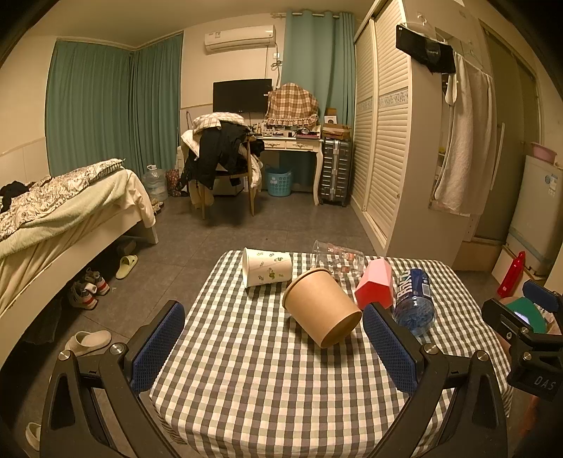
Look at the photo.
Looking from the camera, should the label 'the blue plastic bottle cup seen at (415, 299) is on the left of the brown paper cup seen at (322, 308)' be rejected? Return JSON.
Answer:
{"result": "yes"}
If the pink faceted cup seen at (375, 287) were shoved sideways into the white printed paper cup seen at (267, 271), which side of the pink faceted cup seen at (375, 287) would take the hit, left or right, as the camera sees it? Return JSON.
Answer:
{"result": "left"}
